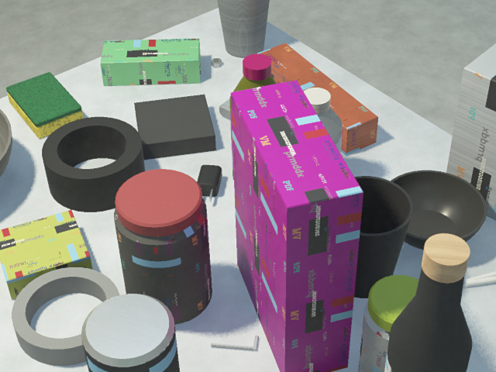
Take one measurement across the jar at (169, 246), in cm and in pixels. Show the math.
Real size ~ 8.1 cm
Opposite edges: (119, 250), (209, 244)
Size in pixels = sqrt((209 - 119)**2 + (250 - 244)**2) = 90 px
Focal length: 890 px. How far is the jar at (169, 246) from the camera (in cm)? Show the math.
Depth = focal length * real size / size in pixels = 890 * 8.1 / 90 = 80.1 cm
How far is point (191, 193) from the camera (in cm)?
78.8
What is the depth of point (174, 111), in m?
1.064
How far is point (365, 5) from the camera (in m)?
2.677
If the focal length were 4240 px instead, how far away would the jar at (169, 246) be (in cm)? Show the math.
Depth = focal length * real size / size in pixels = 4240 * 8.1 / 90 = 381.6 cm
